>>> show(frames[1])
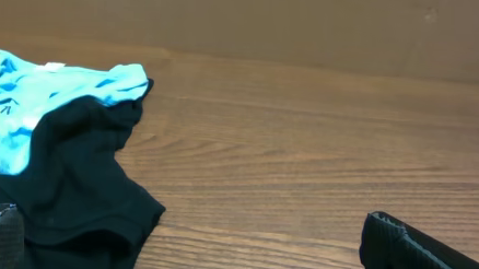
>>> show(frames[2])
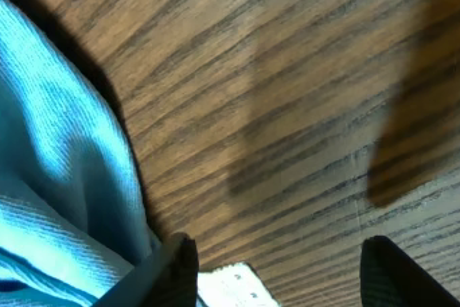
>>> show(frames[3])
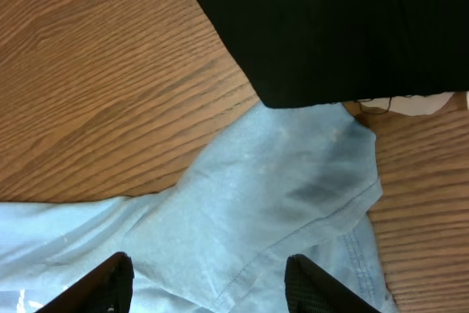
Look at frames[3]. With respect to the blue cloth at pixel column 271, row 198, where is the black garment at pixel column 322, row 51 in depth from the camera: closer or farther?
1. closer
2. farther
1.

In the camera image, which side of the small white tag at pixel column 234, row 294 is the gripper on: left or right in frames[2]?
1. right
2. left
1.

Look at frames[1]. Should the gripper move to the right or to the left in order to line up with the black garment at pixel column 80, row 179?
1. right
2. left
2.

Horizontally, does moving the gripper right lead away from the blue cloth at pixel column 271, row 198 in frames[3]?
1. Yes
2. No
2.

